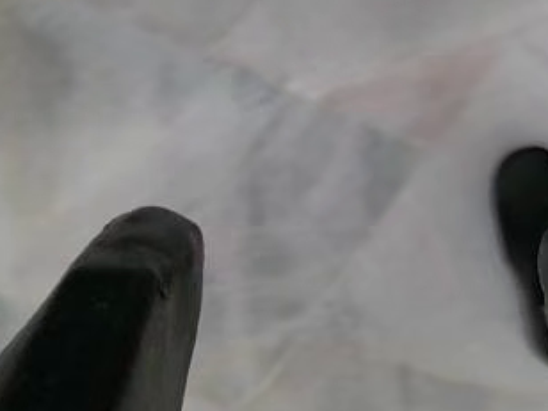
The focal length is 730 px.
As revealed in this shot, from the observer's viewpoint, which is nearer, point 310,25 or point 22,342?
point 22,342

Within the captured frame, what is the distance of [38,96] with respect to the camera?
27.26 inches

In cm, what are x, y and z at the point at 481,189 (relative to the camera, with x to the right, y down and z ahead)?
(17.8, -1.4, 60.9)

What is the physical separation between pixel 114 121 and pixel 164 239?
23.95 inches

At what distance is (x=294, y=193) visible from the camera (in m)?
0.65

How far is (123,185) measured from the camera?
682mm

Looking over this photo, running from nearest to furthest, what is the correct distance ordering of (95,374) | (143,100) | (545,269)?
(95,374) → (545,269) → (143,100)

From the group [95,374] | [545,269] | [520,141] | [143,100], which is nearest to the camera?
[95,374]

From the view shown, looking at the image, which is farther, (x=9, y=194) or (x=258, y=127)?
(x=9, y=194)

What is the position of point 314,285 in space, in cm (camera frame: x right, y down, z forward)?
(3.7, 7.3, 65.5)

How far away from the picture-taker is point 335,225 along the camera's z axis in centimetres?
64.4

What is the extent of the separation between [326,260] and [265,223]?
0.212 feet

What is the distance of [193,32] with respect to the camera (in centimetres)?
64.5

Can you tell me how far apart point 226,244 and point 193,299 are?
572 mm

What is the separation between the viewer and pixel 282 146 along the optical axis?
645 mm

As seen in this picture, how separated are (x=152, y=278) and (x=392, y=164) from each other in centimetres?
56.3

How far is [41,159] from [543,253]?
65.6cm

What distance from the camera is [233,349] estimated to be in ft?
2.23

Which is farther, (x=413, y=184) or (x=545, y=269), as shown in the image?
(x=413, y=184)

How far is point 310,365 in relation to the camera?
0.67 metres

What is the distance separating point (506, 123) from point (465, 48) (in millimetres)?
72

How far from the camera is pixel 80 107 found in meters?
0.68

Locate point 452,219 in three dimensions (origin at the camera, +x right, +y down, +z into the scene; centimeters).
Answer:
(15.5, 1.2, 61.8)
